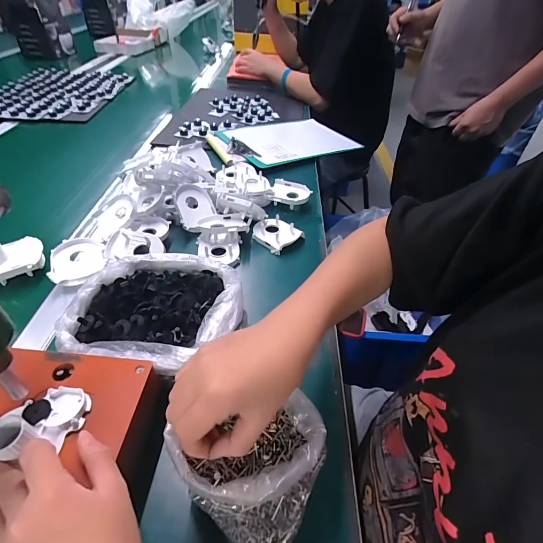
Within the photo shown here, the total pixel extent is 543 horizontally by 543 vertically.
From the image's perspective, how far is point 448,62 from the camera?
2.407 ft

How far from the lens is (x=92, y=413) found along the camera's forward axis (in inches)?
10.94

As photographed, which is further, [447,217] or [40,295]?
[40,295]

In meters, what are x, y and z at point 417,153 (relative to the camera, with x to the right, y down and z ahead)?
(0.393, -0.317, 0.906)

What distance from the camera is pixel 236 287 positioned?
15.83 inches

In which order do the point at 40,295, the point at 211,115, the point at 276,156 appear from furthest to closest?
the point at 211,115, the point at 276,156, the point at 40,295

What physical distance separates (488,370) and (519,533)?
0.084 metres

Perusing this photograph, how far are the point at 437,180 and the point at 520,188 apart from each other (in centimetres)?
78.2

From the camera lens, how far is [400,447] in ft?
0.966

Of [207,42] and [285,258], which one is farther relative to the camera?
[207,42]

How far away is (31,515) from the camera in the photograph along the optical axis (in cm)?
19.5

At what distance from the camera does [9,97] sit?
3.050 ft

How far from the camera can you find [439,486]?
223 millimetres

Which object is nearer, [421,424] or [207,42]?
[421,424]

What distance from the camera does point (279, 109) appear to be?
1.019 metres

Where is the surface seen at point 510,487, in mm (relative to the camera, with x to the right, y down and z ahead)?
(133, 120, 188)

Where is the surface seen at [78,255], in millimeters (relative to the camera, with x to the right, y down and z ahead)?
(-281, -24, 491)

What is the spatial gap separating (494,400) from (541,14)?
76.9cm

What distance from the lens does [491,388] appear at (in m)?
0.214

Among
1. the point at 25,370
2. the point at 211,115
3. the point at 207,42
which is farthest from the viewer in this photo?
the point at 207,42

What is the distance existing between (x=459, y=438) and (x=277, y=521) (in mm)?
145

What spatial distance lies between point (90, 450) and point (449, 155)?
0.952 meters

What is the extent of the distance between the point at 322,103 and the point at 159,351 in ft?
3.301
